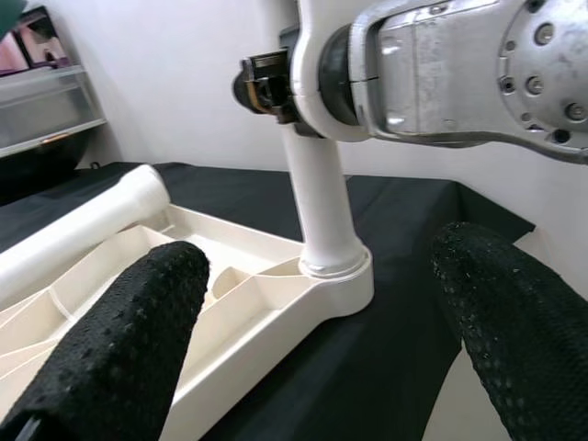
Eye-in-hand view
Query: Checking: how far is the point at (310, 171) from my camera right now? (Unit: metres) Digits only.
Result: 0.267
Query: What's the distance to the point at (168, 385) from the camera position? (Unit: metres) Digits only.
Result: 0.075
Query: What distance separates the point at (82, 76) from the camera? (Unit: metres) Digits only.
Result: 0.893
